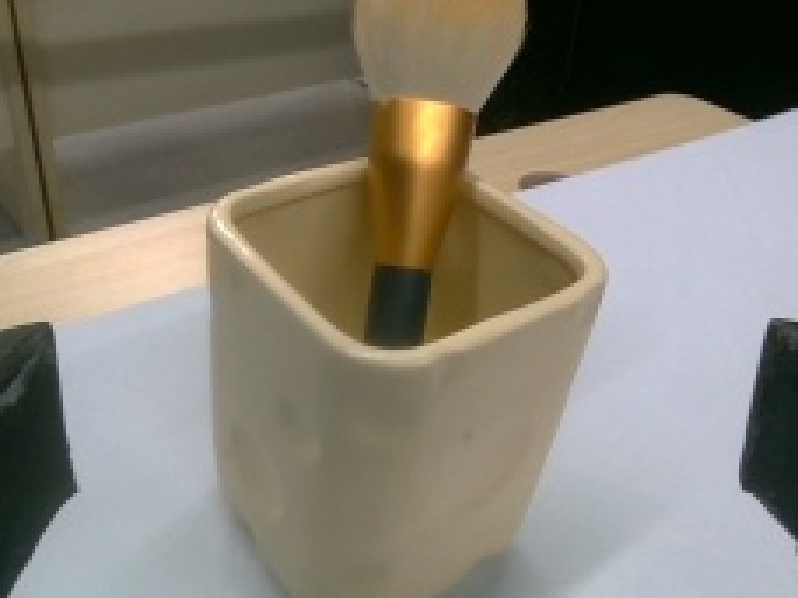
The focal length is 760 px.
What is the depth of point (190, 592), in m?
0.23
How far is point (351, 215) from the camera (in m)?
0.23
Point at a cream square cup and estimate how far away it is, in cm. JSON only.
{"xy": [379, 442], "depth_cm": 16.7}
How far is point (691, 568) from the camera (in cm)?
24.8
